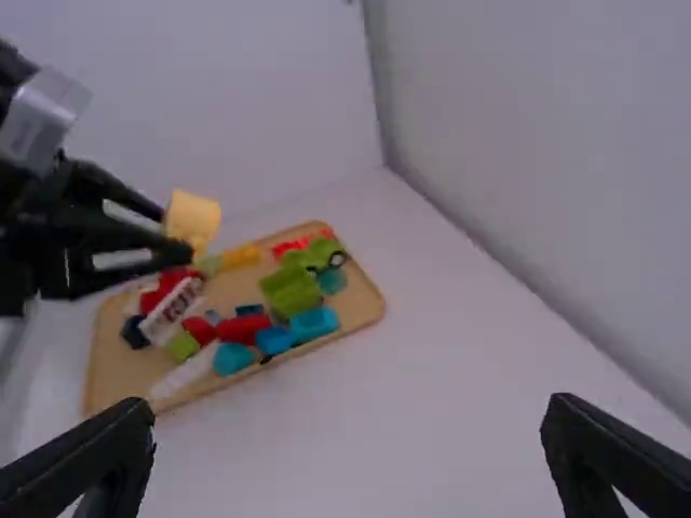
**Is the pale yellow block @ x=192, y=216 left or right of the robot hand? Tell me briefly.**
Left, no doubt.

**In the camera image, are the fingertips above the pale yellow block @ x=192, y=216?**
No.

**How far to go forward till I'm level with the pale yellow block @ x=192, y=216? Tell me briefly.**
Looks like 7.6 inches.

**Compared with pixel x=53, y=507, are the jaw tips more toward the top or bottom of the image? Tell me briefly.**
The jaw tips are nearer the top of the image than pixel x=53, y=507.

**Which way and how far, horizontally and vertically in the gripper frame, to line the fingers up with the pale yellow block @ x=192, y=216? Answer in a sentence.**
Move the gripper 4.1 inches to the left and 0.8 inches down.

